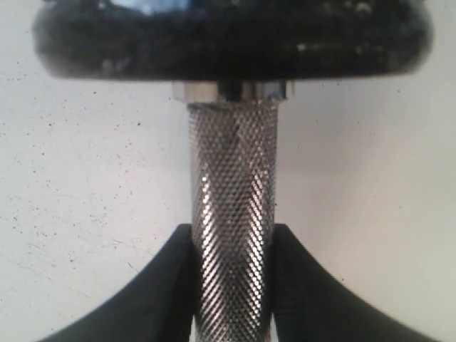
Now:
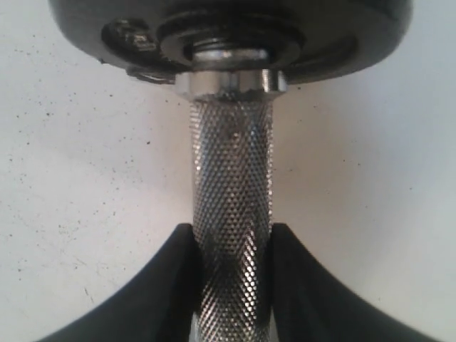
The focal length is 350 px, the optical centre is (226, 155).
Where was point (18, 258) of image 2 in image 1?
[67, 251]
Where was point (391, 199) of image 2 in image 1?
[380, 107]
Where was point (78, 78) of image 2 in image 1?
[64, 85]
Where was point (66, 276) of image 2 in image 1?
[109, 256]
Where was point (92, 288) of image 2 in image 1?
[133, 262]
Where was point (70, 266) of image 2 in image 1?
[110, 247]
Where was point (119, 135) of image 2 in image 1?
[112, 124]
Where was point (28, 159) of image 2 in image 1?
[48, 166]
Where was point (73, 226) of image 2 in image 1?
[102, 213]
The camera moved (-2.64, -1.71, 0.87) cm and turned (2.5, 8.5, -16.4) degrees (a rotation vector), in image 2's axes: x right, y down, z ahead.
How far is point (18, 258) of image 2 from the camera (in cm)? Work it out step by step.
Match in image 1: (67, 251)
Lens distortion: small
Corrected for the turn = (67, 251) rotated by (-2.5, -8.5, 16.4) degrees = (-28, 215)
Disparity in x = -28 − 18 = -46 px
Pixels from centre = -28 − 226 = -254 px
Depth = (focal length × move right − pixels from centre × move ahead) / disparity = (350 × (-2.64) − (-254) × 0.87) / (-46) = (-924 − (-220.98)) / (-46) = -703.02 / (-46) = 15.3 cm
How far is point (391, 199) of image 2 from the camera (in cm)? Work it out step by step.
Match in image 1: (380, 107)
Lens distortion: small
Corrected for the turn = (380, 107) rotated by (-2.5, -8.5, 16.4) degrees = (326, 160)
Disparity in x = 326 − 391 = -65 px
Pixels from centre = 326 − 226 = 100 px
Depth = (focal length × move right − pixels from centre × move ahead) / disparity = (350 × (-2.64) − 100 × 0.87) / (-65) = (-924 − 87) / (-65) = -1011 / (-65) = 15.6 cm
